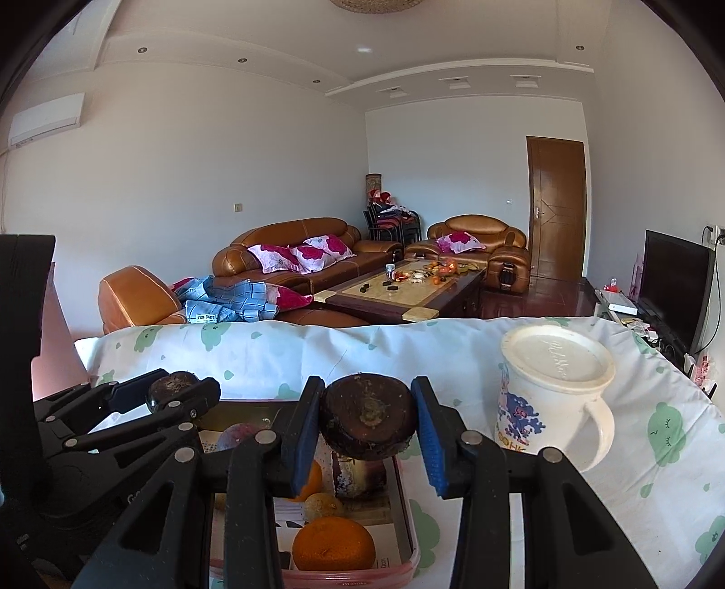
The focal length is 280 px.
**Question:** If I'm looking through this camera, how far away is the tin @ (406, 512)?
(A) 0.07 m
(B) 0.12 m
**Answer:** (B) 0.12 m

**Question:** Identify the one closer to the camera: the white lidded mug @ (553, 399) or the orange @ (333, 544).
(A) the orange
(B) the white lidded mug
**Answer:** (A) the orange

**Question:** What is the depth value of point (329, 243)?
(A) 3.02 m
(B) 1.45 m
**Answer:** (A) 3.02 m

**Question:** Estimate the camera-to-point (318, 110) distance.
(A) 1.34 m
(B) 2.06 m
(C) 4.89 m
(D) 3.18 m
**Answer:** (D) 3.18 m

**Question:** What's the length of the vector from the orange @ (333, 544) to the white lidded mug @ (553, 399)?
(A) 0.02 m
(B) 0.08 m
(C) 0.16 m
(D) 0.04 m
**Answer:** (C) 0.16 m

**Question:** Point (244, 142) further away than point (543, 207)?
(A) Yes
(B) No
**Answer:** (B) No

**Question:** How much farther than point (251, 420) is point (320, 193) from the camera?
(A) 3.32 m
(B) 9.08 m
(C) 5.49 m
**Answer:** (A) 3.32 m

